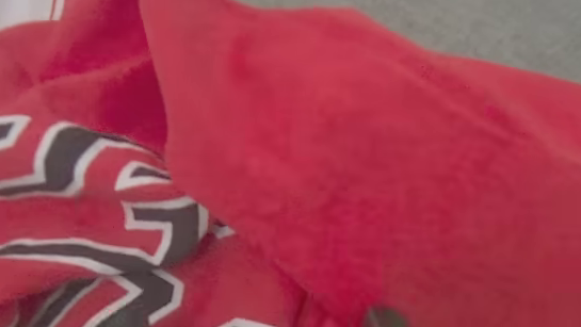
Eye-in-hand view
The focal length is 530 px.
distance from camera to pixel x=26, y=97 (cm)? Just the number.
12.5

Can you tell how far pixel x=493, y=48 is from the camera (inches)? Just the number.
9.0

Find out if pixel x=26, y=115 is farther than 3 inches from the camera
yep

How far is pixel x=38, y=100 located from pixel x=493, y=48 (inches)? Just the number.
7.0

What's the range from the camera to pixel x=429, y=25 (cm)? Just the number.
23.9

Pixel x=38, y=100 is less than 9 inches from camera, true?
yep

